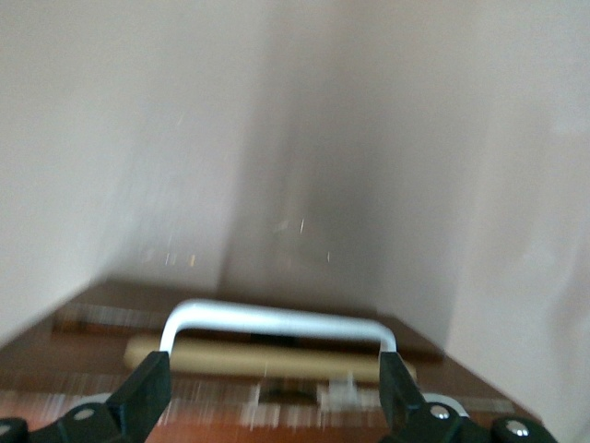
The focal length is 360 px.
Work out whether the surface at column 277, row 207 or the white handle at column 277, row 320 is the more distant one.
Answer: the surface at column 277, row 207
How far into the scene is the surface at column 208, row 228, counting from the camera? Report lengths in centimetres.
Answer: 38.0 cm
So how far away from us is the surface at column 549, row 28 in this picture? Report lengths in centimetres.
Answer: 45.4 cm
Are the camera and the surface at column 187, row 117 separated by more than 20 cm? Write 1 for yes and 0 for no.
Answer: 1
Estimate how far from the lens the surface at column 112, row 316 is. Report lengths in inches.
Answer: 10.3 in
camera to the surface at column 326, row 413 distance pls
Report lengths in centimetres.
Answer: 20.3 cm
